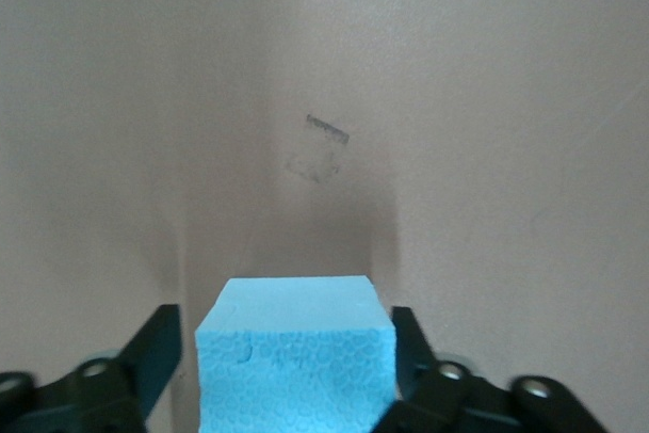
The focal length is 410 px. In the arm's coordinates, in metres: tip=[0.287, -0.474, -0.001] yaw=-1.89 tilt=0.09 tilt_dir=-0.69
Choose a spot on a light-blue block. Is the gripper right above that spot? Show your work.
Light-blue block: at (297, 352)
Going straight down, the gripper lands at: (285, 337)
Offset right in the picture: about 0.005 m
Offset up in the picture: about 0.014 m (measured parallel to the ground, though from here the point appears below the landing spot)
Picture right, in the arm's axes = (cos(yaw), sin(yaw)) = (cos(-1.89), sin(-1.89)) = (-0.314, -0.949)
Picture up, in the arm's axes = (-sin(yaw), cos(yaw)) = (0.949, -0.314)
Move = offset right * picture right + offset up * picture up = 0.005 * (-0.314, -0.949) + 0.014 * (0.949, -0.314) = (0.012, -0.009) m
Target = tip + move = (0.287, -0.474) + (0.012, -0.009) = (0.299, -0.483) m
Distance to move = sqrt(0.012^2 + (-0.009)^2) = 0.015 m
Lined up (within 0.02 m)? 0.015 < 0.02, so yes
